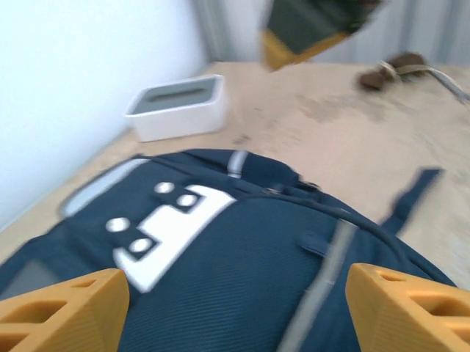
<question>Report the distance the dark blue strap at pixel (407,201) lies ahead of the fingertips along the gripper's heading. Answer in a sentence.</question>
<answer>In the gripper's forward direction, the gap from the tips to the dark blue strap at pixel (407,201) measures 21.1 centimetres.</answer>
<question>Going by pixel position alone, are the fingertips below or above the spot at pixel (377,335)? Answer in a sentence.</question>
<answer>In the image, the fingertips are above the spot at pixel (377,335).</answer>
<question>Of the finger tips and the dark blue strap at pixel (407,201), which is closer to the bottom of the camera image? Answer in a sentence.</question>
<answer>The finger tips are nearer the bottom of the camera image than the dark blue strap at pixel (407,201).</answer>
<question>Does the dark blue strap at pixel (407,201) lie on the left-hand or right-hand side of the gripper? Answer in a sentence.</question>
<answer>Relative to my fingers, the dark blue strap at pixel (407,201) is on my right.</answer>
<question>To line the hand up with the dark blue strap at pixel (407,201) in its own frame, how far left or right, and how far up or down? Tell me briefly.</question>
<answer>Move 19.8 centimetres to the right and 9.9 centimetres down.</answer>
